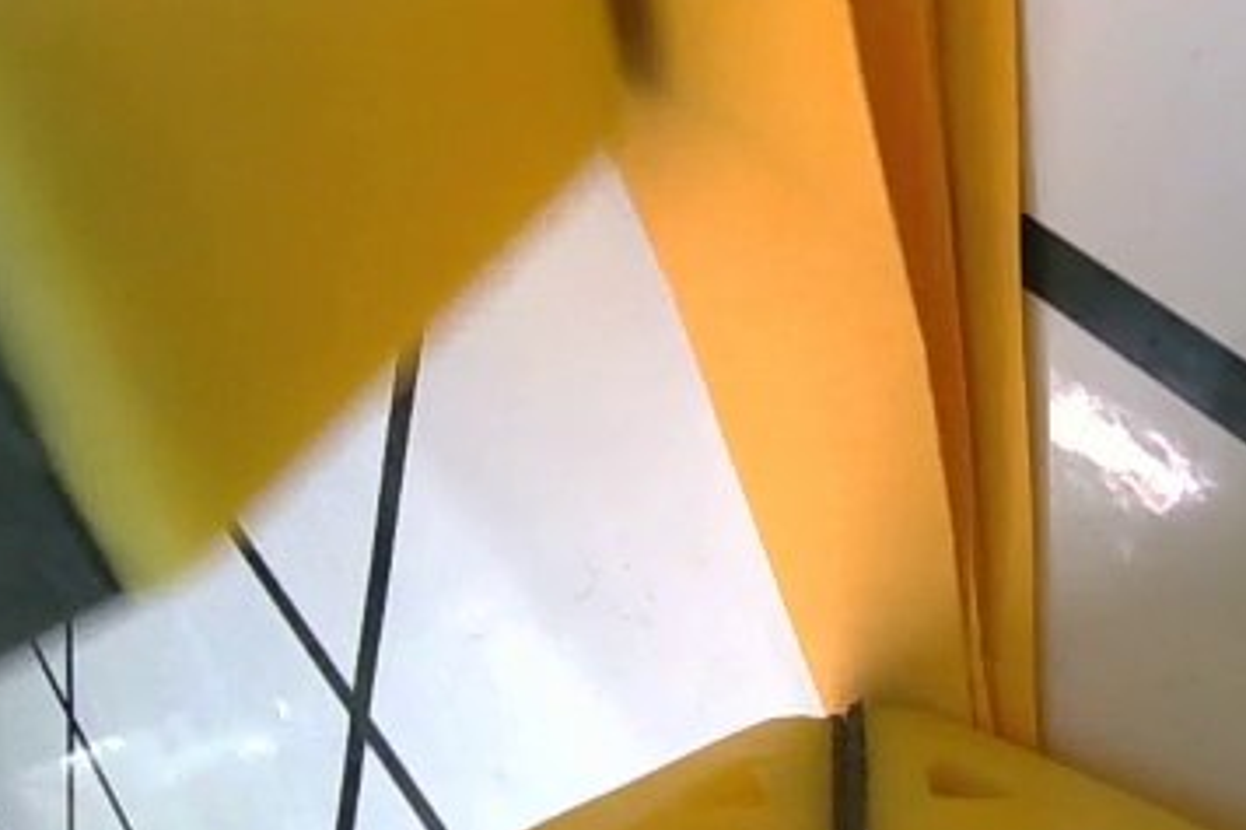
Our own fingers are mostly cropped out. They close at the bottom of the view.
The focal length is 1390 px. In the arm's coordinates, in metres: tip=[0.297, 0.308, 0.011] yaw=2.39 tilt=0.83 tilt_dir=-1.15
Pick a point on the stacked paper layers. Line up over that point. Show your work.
Stacked paper layers: at (792, 131)
Going straight down, the gripper lands at: (896, 772)
Gap right in the picture ≈ -0.001 m
Gap up in the picture ≈ 0.045 m
Picture right, in the arm's axes = (cos(yaw), sin(yaw)) = (cos(2.39), sin(2.39)) = (-0.731, 0.683)
Picture up, in the arm's axes = (-sin(yaw), cos(yaw)) = (-0.683, -0.731)
Move = gap right × picture right + gap up × picture up = -0.001 × (-0.731, 0.683) + 0.045 × (-0.683, -0.731) = (-0.030, -0.034) m
Goal = tip + move = (0.297, 0.308) + (-0.030, -0.034) = (0.267, 0.274) m
Length of the move = √((-0.030)² + (-0.034)²) = 0.045 m
Already lined up (within 0.02 m)? 0.045 ≥ 0.02, so no
